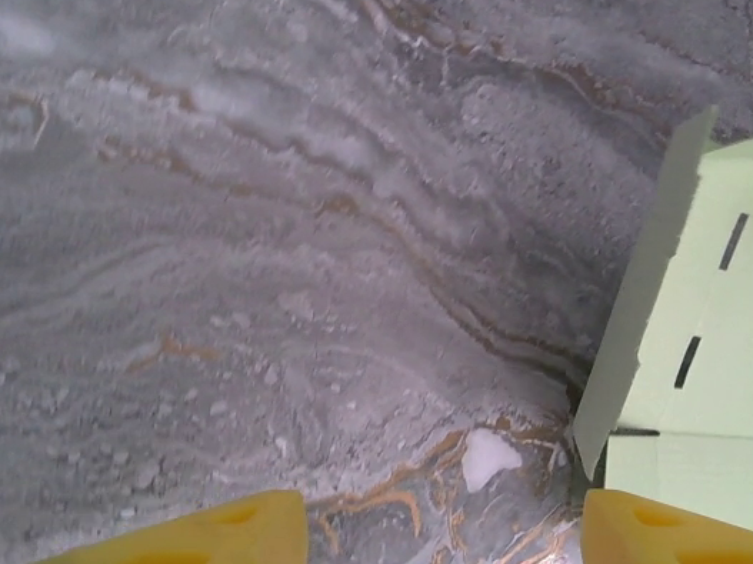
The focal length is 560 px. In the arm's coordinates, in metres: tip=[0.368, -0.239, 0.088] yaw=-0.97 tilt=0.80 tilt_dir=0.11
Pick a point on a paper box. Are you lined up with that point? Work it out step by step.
Paper box: pixel (735, 394)
Spot straight below the gripper: (332, 491)
Gap right in the picture ≈ 0.149 m
Gap up in the picture ≈ 0.031 m
Picture right, in the arm's axes = (cos(yaw), sin(yaw)) = (cos(-0.97), sin(-0.97)) = (0.565, -0.825)
Picture up, in the arm's axes = (-sin(yaw), cos(yaw)) = (0.825, 0.565)
Move = gap right × picture right + gap up × picture up = 0.149 × (0.565, -0.825) + 0.031 × (0.825, 0.565) = (0.110, -0.105) m
New position = tip + move = (0.368, -0.239) + (0.110, -0.105) = (0.478, -0.344) m
Length of the move = √(0.110² + (-0.105)²) = 0.152 m
Lined up (within 0.02 m)? 0.152 ≥ 0.02, so no
